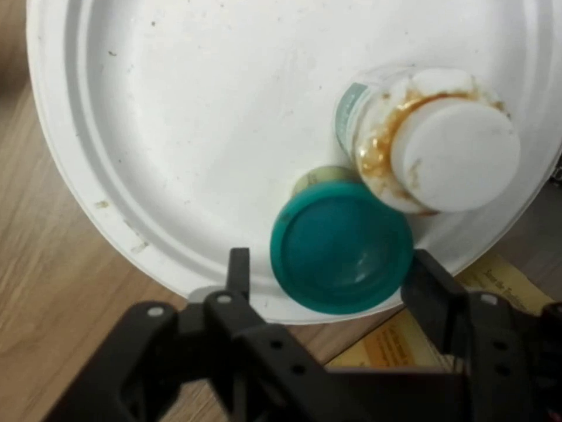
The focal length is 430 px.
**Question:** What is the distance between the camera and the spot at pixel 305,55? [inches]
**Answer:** 7.3 in

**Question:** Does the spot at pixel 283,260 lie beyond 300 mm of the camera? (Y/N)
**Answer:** N

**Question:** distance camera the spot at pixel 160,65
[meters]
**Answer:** 0.186 m

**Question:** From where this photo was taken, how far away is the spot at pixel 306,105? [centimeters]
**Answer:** 19.2 cm

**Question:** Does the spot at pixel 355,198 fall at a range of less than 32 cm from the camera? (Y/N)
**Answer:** Y

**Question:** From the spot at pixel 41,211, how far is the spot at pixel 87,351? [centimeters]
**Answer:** 8.4 cm

